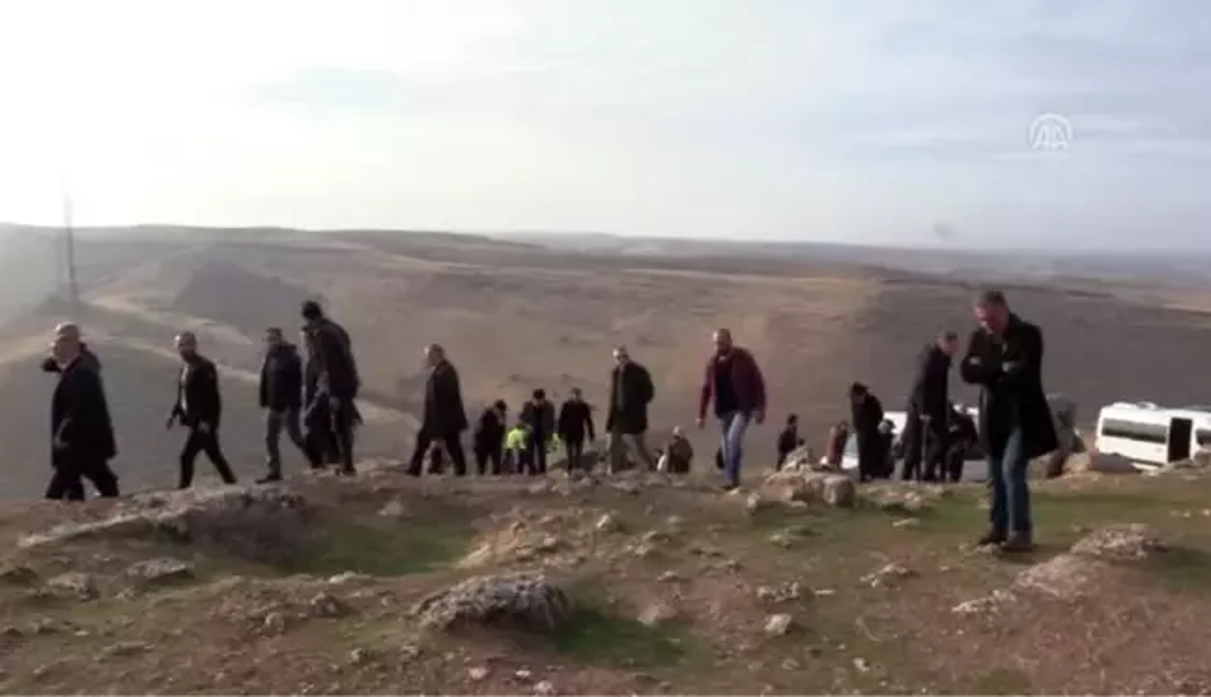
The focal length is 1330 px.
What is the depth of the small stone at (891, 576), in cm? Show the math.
Edge pixels: (861, 580), (915, 572)
Real span ≈ 33.0 cm
Apparent span = √((915 - 861)² + (580 - 572)²) = 55 px
Depth = focal length × real span / apparent span = 1330 × 33.0 / 55 = 798.0 cm
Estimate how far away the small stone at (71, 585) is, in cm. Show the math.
Edge pixels: (45, 584), (98, 591)
Real span ≈ 32.2 cm
Apparent span = √((98 - 45)² + (591 - 584)²) = 53 px
Depth = focal length × real span / apparent span = 1330 × 32.2 / 53 = 808.0 cm
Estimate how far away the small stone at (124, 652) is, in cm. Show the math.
Edge pixels: (97, 654), (151, 646)
Real span ≈ 28.6 cm
Apparent span = √((151 - 97)² + (654 - 646)²) = 55 px
Depth = focal length × real span / apparent span = 1330 × 28.6 / 55 = 691.6 cm
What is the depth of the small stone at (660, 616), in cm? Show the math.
Edge pixels: (639, 622), (673, 606)
Real span ≈ 21.2 cm
Apparent span = √((673 - 639)² + (622 - 606)²) = 38 px
Depth = focal length × real span / apparent span = 1330 × 21.2 / 38 = 742.0 cm
